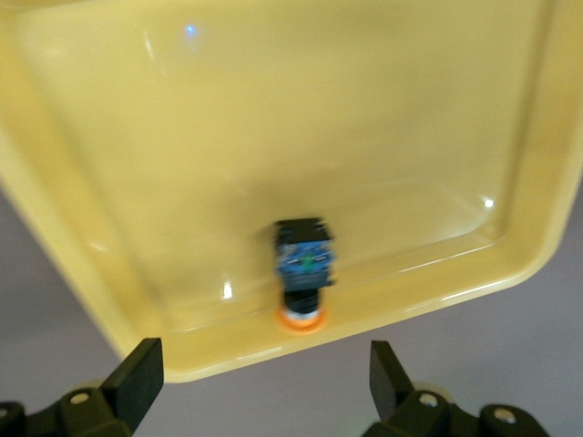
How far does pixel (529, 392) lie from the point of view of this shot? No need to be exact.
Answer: Pixel (529, 392) sits about 0.46 m away.
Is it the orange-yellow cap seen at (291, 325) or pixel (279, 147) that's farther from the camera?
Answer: It would be the orange-yellow cap seen at (291, 325).
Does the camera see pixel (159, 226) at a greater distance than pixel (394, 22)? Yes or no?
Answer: Yes.
